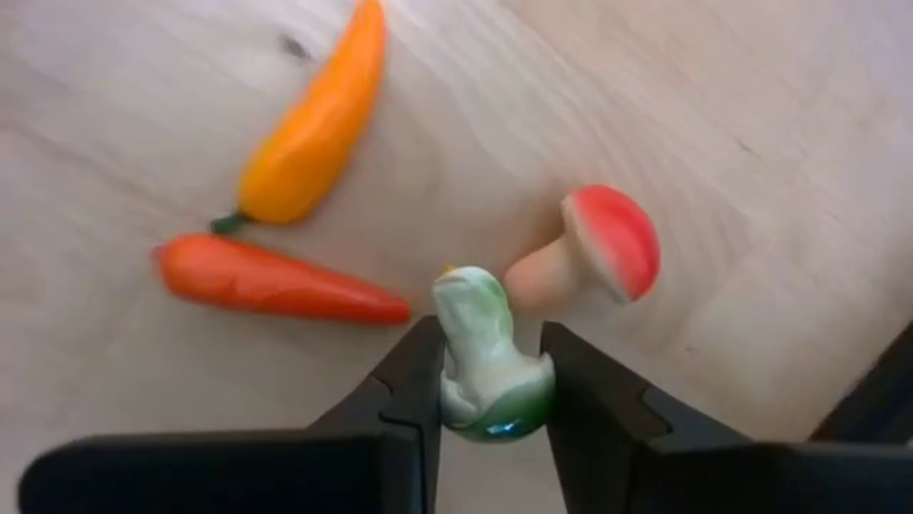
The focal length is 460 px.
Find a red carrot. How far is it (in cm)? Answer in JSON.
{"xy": [278, 280], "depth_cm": 9.4}
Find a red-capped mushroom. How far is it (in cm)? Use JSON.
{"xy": [599, 249], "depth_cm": 9.1}
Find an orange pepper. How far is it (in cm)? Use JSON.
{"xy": [315, 136], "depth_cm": 8.8}
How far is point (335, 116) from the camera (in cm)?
8.8
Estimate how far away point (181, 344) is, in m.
0.10
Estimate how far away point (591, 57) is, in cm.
10.1
